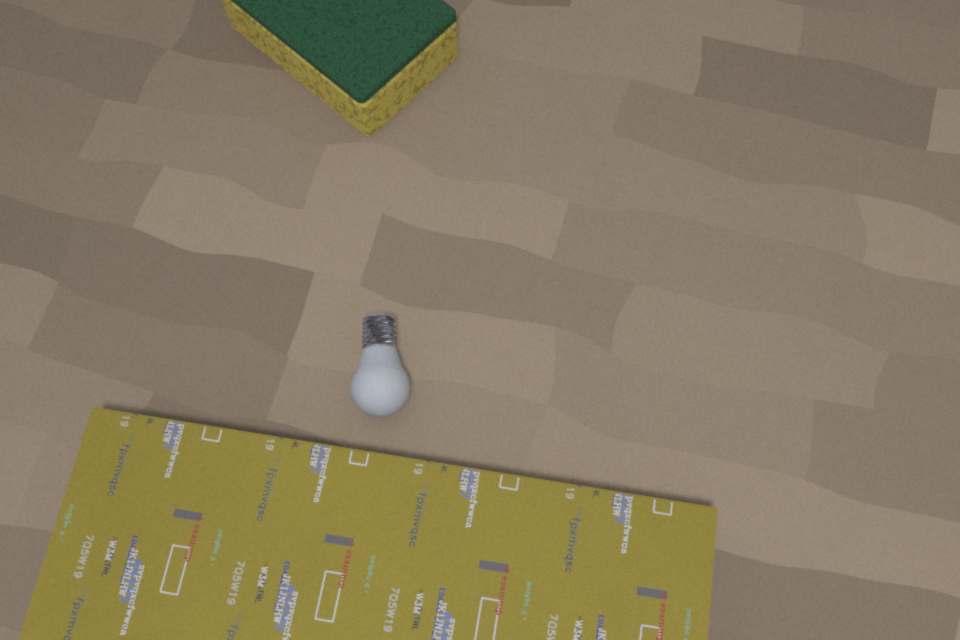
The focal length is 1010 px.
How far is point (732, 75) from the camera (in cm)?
46.0
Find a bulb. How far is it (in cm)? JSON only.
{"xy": [380, 369], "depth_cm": 38.7}
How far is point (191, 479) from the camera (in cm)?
36.8
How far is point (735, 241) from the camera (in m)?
0.430
